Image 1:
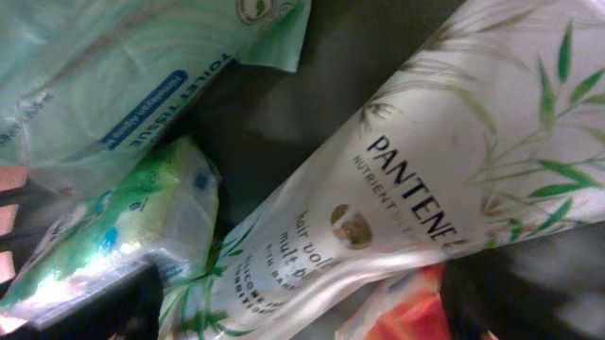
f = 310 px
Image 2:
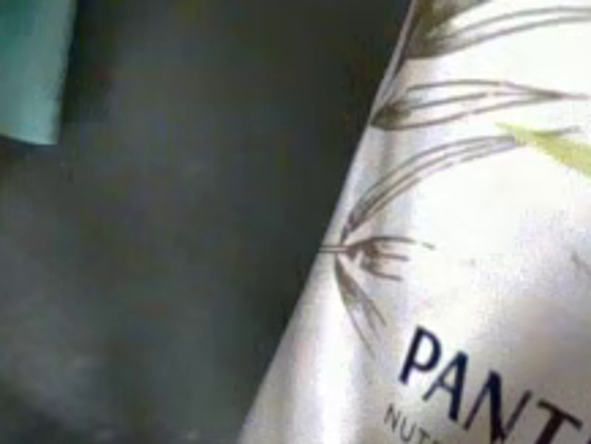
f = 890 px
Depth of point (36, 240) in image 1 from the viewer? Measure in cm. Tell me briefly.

The depth is 15.9 centimetres.

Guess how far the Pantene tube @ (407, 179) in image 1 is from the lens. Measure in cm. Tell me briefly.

Somewhere near 7.4 centimetres.

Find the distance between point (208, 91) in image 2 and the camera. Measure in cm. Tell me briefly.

Close to 11.2 centimetres.

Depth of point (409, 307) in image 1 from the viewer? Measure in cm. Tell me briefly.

It's roughly 10.3 centimetres from the lens.

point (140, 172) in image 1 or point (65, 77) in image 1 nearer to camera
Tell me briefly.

Point (65, 77) in image 1, it seems.

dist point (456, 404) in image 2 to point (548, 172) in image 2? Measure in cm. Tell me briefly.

That's roughly 2.6 centimetres.

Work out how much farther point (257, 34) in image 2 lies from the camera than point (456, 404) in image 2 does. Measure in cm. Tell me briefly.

Point (257, 34) in image 2 is 2.4 centimetres farther back.

